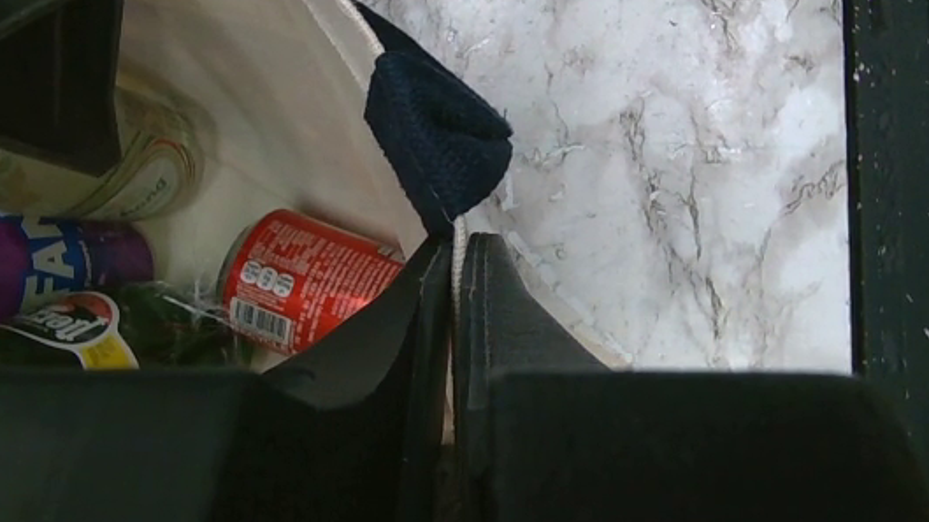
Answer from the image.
left or right of the jaws: the bottle located at (x=157, y=174)
left
Measure the sideways offset of the purple can from the jaws. I need it in centimeters. No need to be exact.
left: 19
Give the along-axis distance from the fingertip plane to the bottle located at (x=157, y=174). I need it in centimeters. No need to be exact. Number only.
13
Work out how far the purple can is from the camera's viewpoint. I need it in centimeters. No need to be exact. Number only.
27
